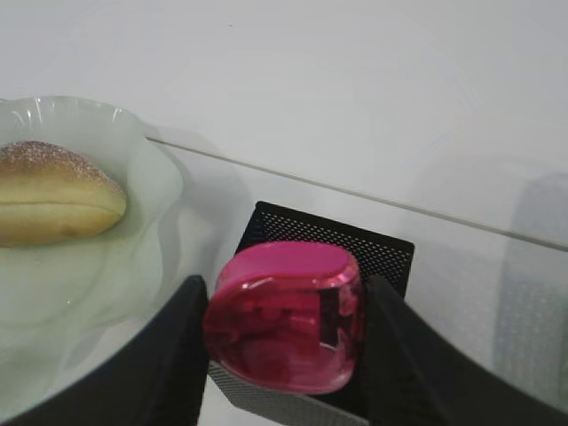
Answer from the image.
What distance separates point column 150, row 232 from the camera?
The estimated depth of point column 150, row 232 from the camera is 254 millimetres.
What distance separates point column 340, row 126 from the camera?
The estimated depth of point column 340, row 126 from the camera is 365 millimetres.
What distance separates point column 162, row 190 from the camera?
The estimated depth of point column 162, row 190 from the camera is 284 millimetres.
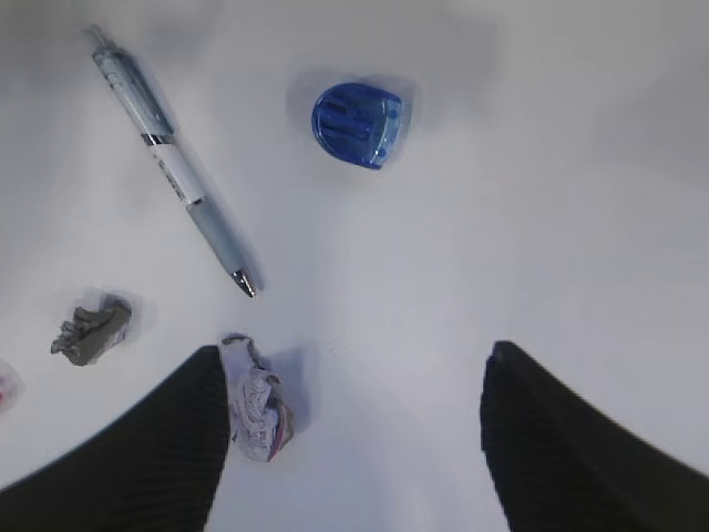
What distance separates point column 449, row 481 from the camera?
The estimated depth of point column 449, row 481 from the camera is 302 millimetres.
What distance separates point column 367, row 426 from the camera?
The estimated depth of point column 367, row 426 from the camera is 299 millimetres.
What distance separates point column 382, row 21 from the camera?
The estimated depth of point column 382, row 21 from the camera is 261 millimetres.
